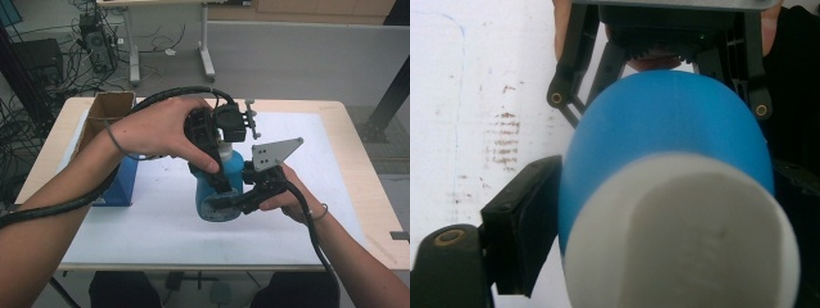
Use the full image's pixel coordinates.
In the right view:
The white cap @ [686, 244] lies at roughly 52 mm from the camera.
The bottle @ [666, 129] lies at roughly 62 mm from the camera.
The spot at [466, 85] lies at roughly 357 mm from the camera.
